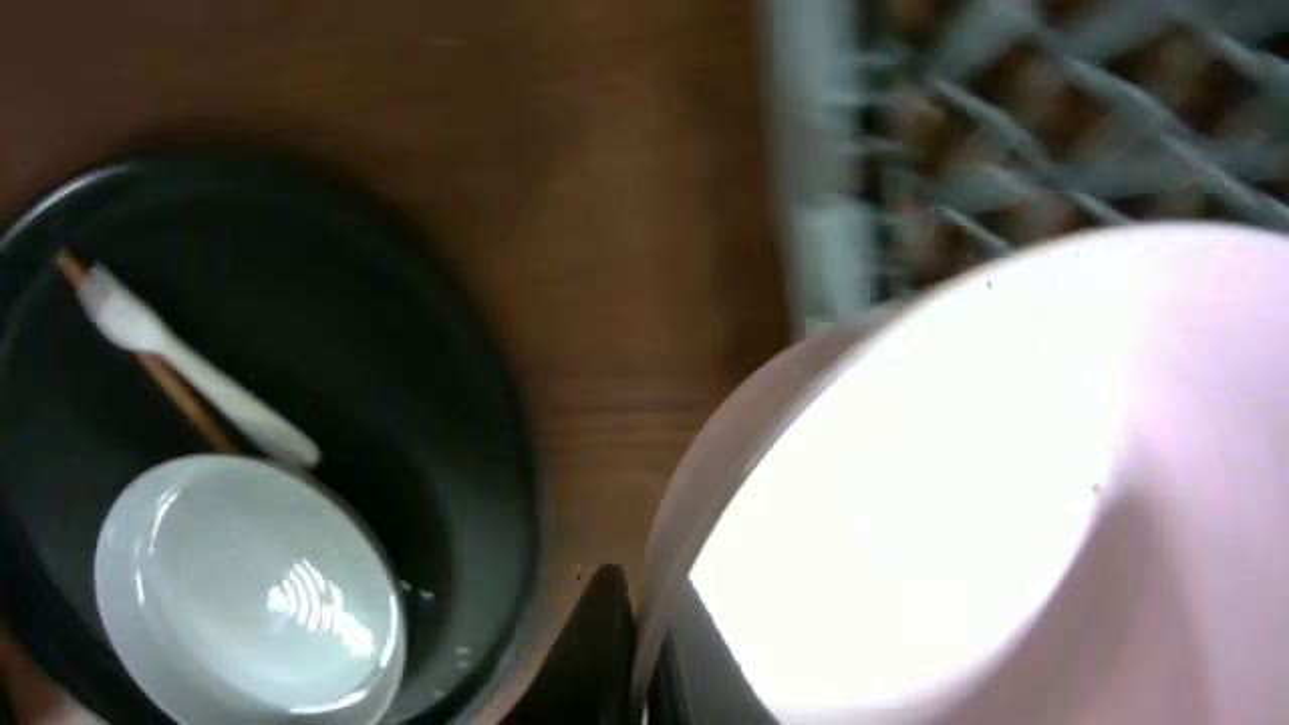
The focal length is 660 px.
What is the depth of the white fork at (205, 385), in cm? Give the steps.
Physical size ≈ 15.8 cm
Edges: (83, 284), (305, 468)
Size in the image = √((305 - 83)² + (468 - 284)²) = 288 px
Depth = focal length × physical size / size in the image = 660 × 15.8 / 288 = 36.2 cm
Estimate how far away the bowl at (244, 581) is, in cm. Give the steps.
Physical size ≈ 17.3 cm
Edges: (95, 590), (395, 590)
Size in the image = 395 - 95 = 300 px
Depth = focal length × physical size / size in the image = 660 × 17.3 / 300 = 38.1 cm
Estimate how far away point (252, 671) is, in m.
0.39
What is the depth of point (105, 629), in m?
0.40
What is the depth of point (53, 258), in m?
0.36
